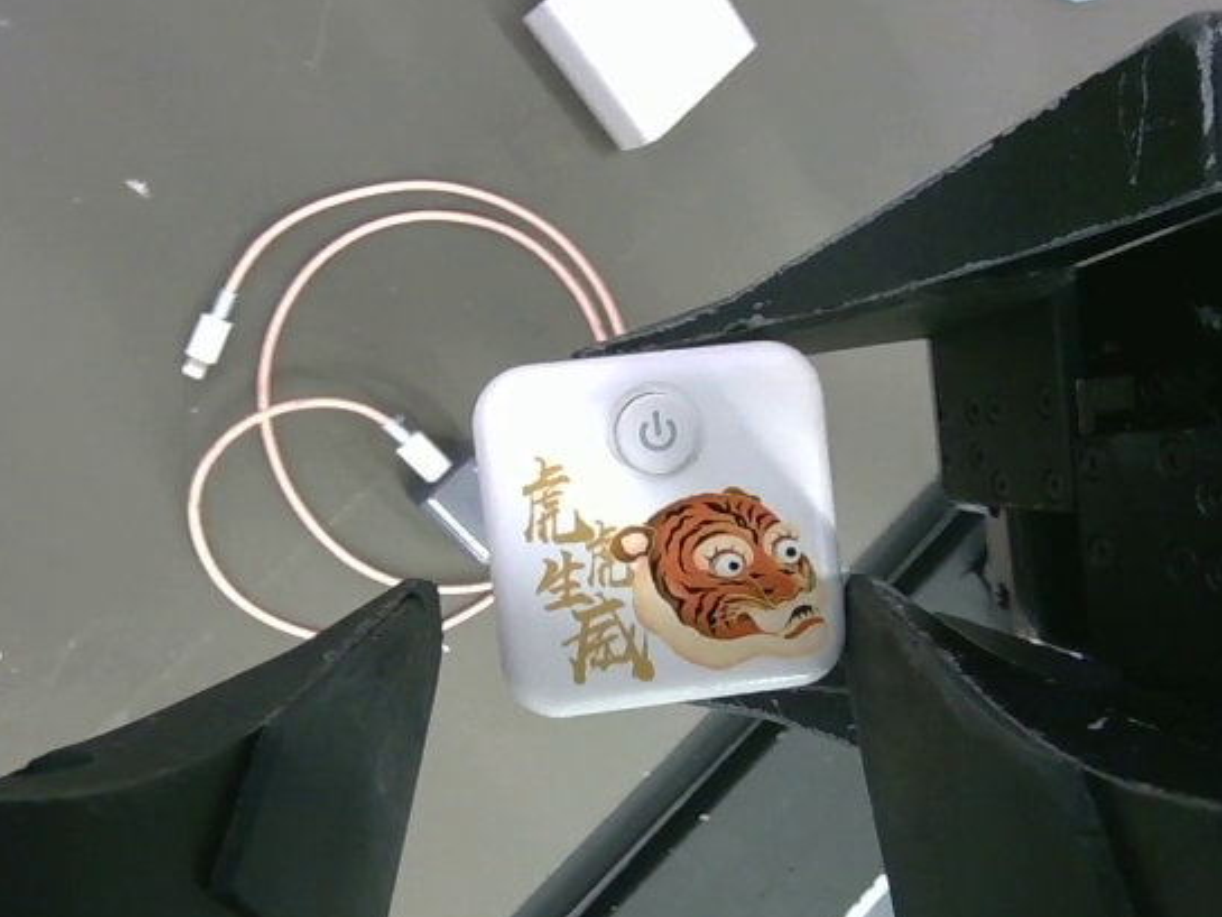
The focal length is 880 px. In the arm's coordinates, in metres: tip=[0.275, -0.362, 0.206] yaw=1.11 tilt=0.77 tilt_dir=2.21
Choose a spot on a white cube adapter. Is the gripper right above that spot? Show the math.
White cube adapter: pixel (644, 30)
Going straight down, the gripper lands at: (638, 598)
Offset right in the picture ~ 0.070 m
Offset up in the picture ~ 0.138 m
Picture right, in the arm's axes = (cos(yaw), sin(yaw)) = (cos(1.11), sin(1.11)) = (0.445, 0.896)
Picture up, in the arm's axes = (-sin(yaw), cos(yaw)) = (-0.896, 0.445)
Move = offset right * picture right + offset up * picture up = 0.070 * (0.445, 0.896) + 0.138 * (-0.896, 0.445) = (-0.092, 0.124) m
New position = tip + move = (0.275, -0.362) + (-0.092, 0.124) = (0.183, -0.238) m
Length of the move = sqrt((-0.092)**2 + 0.124**2) = 0.154 m
Lined up (within 0.02 m)? 0.154 >= 0.02, so no
